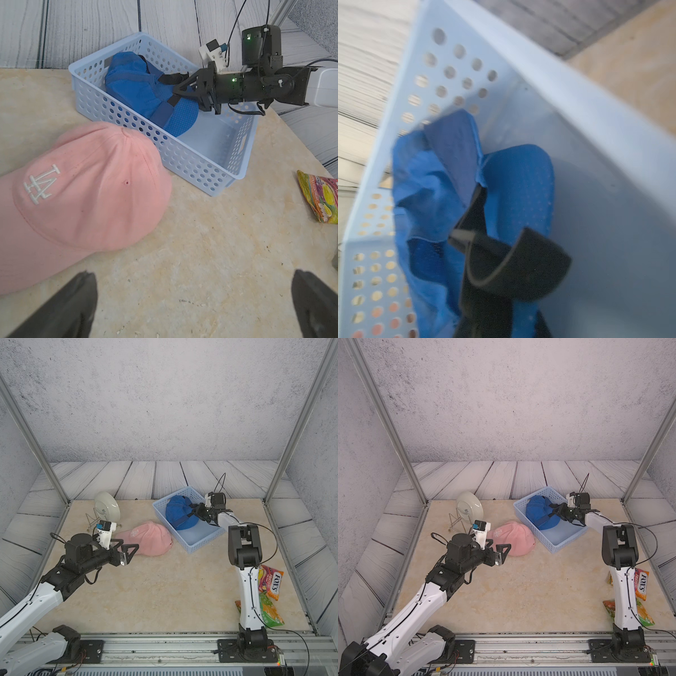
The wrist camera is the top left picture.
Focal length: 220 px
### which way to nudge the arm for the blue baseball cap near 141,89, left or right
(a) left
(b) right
a

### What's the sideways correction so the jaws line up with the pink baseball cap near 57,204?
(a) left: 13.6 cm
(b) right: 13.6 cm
a

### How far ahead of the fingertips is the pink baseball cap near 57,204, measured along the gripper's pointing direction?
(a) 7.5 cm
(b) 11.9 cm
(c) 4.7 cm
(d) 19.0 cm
b

